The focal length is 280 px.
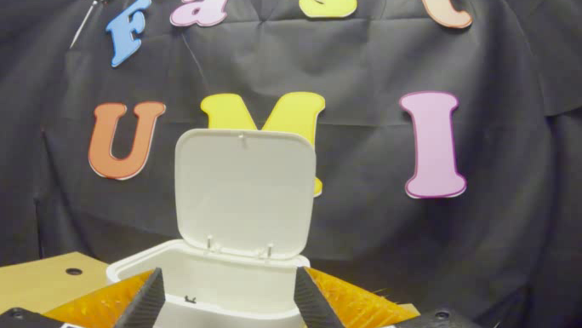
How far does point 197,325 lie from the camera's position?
0.625ft

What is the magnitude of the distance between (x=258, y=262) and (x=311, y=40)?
2.221ft

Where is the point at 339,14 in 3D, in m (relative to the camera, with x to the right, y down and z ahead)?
(0.175, -0.507, 0.711)

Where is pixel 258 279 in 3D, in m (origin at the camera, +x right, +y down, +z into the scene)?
(-0.039, 0.185, 0.350)

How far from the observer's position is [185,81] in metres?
0.765

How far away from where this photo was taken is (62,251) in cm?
74.4

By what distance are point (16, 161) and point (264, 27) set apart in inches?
43.62

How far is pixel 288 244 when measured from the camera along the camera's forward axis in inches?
14.21

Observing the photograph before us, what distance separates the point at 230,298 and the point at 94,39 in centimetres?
127.6

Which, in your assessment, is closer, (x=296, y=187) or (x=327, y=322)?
(x=327, y=322)

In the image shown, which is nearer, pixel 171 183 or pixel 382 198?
pixel 382 198

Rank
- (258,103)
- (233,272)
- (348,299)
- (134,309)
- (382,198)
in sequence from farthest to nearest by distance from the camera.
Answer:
(258,103) → (382,198) → (233,272) → (348,299) → (134,309)

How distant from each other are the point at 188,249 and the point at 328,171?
409 millimetres

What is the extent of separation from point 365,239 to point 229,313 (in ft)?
1.657

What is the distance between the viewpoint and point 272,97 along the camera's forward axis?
714 millimetres

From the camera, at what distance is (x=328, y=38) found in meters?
0.710

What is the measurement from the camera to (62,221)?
29.98 inches

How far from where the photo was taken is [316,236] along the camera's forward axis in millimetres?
654

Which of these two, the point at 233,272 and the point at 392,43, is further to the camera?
the point at 392,43

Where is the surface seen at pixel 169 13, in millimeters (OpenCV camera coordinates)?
(-434, -663, 818)

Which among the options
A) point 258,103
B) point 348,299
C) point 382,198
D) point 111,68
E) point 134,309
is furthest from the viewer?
point 111,68

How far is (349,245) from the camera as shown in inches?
25.11

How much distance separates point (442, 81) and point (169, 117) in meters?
0.804
